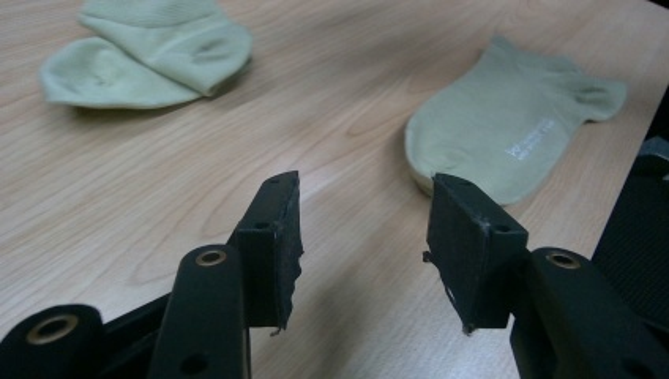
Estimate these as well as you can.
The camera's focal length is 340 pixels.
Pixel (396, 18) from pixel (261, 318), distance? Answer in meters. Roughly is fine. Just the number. 0.26
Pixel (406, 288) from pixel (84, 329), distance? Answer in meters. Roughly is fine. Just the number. 0.11
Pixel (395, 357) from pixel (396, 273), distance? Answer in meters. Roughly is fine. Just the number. 0.03
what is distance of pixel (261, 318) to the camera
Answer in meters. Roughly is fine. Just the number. 0.08
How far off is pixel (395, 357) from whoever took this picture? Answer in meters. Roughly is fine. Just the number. 0.12
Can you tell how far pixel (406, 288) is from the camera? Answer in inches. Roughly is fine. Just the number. 5
